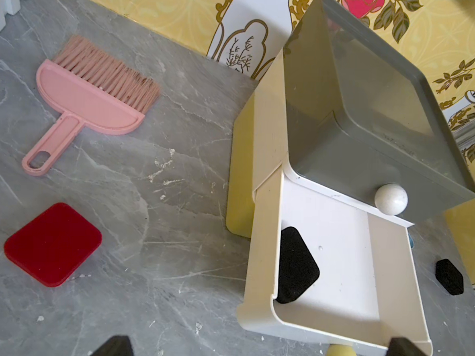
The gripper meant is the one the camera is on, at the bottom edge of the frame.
1. Along the direction of approach, how far does the pink brush lie ahead of the tips?
Options: 9 cm | 20 cm | 30 cm | 13 cm
30 cm
2. How much should the hand move in the plane at right angles to the fingers to point right at the pink brush?
Options: left 19 cm; down 4 cm | right 19 cm; up 4 cm | right 19 cm; down 4 cm | left 19 cm; up 4 cm
left 19 cm; up 4 cm
